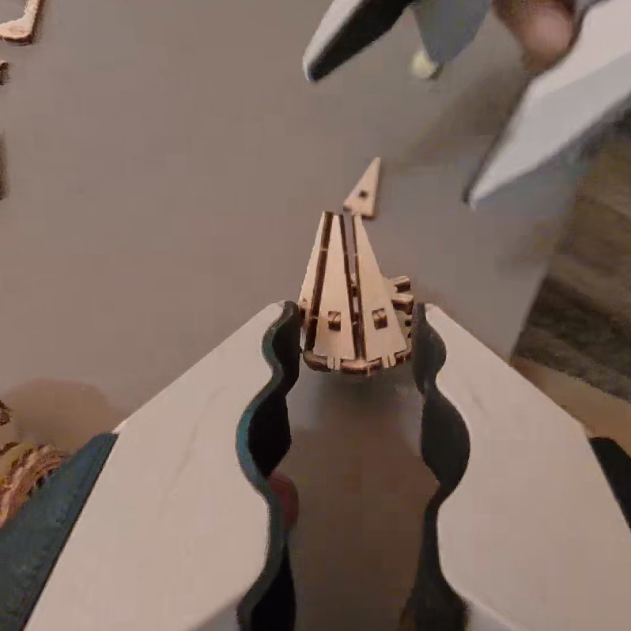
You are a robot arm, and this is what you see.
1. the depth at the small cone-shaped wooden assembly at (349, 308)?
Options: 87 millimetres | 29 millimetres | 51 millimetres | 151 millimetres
151 millimetres
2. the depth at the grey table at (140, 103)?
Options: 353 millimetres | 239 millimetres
239 millimetres
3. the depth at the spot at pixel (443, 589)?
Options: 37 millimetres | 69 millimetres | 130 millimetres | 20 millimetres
69 millimetres
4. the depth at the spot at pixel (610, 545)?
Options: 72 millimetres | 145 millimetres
72 millimetres
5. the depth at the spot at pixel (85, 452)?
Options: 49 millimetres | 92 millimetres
92 millimetres
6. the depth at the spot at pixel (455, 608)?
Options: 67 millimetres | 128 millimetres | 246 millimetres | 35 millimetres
67 millimetres
